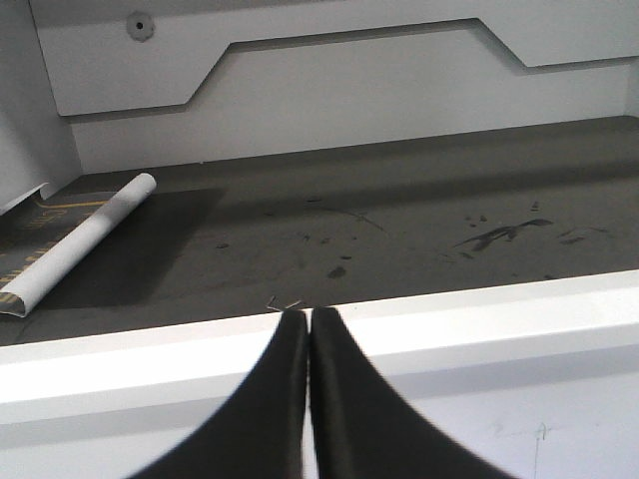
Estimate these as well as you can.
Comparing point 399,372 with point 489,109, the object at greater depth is point 489,109.
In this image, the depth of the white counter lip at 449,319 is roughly 36.8 centimetres.
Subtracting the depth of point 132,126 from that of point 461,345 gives -69.7 centimetres.
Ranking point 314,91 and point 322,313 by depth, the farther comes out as point 314,91.
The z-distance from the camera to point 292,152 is 109.4 centimetres.
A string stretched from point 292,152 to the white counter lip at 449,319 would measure 77.3 centimetres.
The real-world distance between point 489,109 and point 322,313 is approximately 108.8 centimetres.
